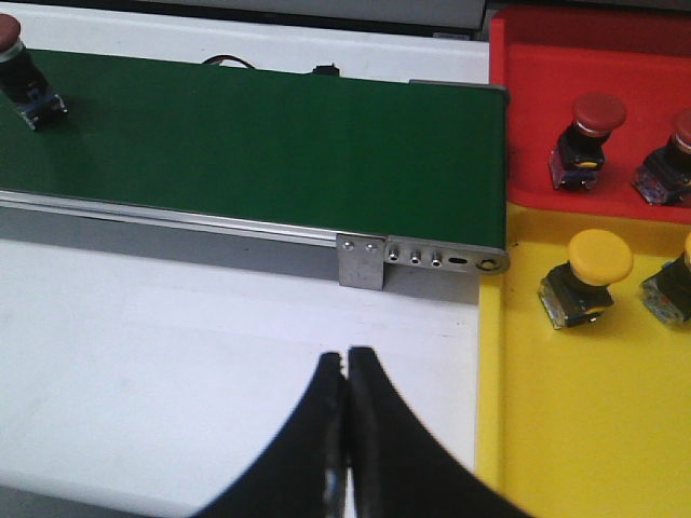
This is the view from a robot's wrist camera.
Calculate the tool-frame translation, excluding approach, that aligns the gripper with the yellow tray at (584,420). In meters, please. right by 0.151; down by 0.154
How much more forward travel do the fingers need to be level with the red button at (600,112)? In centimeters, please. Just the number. 29.8
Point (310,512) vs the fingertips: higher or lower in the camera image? Lower
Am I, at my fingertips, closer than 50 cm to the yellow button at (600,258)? Yep
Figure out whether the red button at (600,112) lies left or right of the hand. right
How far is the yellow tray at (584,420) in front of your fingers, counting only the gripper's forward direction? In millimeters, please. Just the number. 186
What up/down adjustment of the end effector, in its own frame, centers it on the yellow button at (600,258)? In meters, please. down by 0.048
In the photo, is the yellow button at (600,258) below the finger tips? Nope
